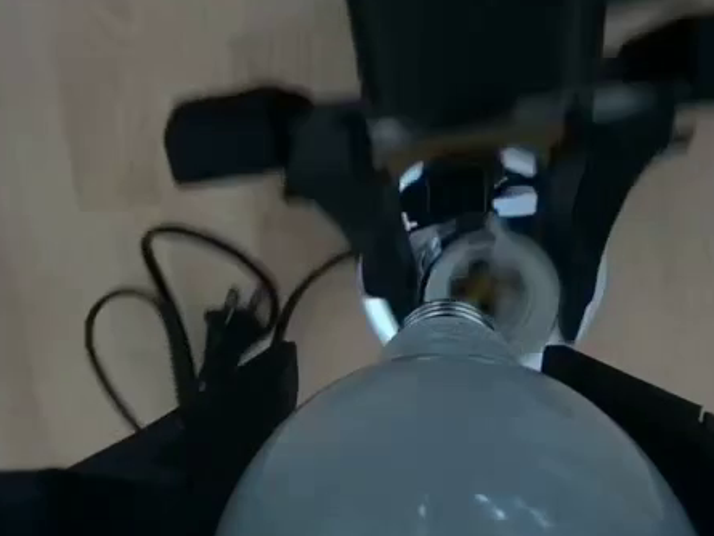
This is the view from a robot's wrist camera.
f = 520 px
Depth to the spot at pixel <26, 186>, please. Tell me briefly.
It's 0.250 metres away.

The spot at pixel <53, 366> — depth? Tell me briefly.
Close to 0.258 metres.

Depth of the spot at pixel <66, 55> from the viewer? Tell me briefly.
I'd estimate 0.239 metres.

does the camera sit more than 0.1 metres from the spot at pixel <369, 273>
yes

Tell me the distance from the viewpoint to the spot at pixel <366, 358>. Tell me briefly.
The spot at pixel <366, 358> sits about 0.231 metres away.

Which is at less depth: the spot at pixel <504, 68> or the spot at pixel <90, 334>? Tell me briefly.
Going with the spot at pixel <504, 68>.

